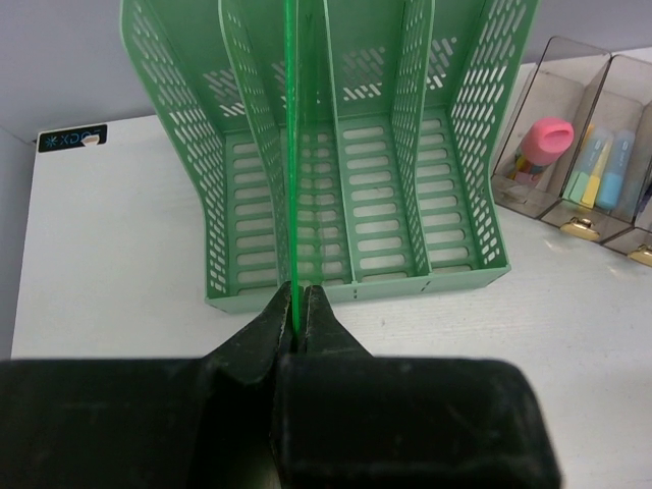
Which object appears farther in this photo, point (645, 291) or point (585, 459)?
point (645, 291)

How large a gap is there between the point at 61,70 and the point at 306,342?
1.944ft

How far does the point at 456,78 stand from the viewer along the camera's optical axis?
0.49 metres

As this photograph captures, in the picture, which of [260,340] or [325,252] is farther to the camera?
[325,252]

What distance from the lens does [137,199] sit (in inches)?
22.53

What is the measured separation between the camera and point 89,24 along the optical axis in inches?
17.90

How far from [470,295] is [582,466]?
8.34 inches

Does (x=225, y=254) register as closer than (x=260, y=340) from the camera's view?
No

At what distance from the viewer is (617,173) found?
0.50 meters

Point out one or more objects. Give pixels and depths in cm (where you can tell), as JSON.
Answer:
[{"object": "rack", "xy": [464, 132], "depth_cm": 49.4}, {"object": "thin green sheet", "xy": [289, 152]}]

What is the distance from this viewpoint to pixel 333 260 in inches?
20.24

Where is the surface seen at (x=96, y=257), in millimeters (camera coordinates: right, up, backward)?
(-308, -12, -551)

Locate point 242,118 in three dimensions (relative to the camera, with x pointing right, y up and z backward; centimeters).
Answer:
(-10.3, 17.7, -54.4)

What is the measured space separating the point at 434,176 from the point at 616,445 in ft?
1.21

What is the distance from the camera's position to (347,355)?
81 mm

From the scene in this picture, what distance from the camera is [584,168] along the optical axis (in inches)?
19.28

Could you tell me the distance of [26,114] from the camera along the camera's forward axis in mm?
581

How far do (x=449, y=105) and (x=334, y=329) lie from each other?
0.52m
